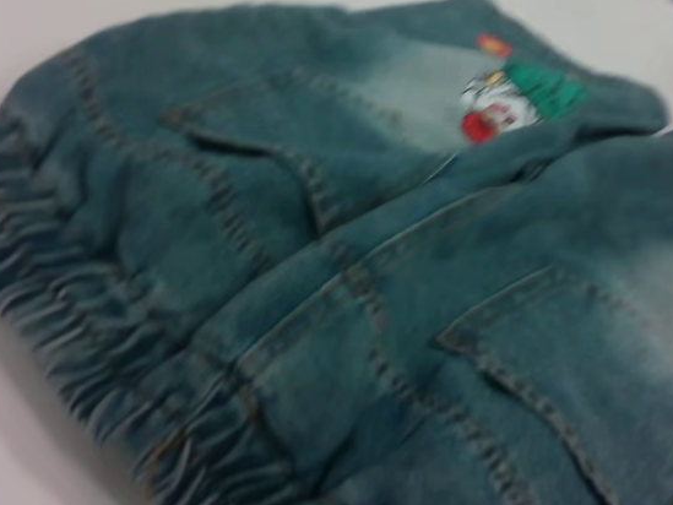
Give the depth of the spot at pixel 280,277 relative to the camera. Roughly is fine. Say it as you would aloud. Two hundred eighty-six millimetres
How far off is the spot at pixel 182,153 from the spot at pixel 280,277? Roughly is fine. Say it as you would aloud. Seventy-four millimetres
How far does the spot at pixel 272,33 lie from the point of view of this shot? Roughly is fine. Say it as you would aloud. Four hundred twenty-seven millimetres
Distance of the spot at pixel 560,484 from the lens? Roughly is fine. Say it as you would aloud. Two hundred seventy-five millimetres
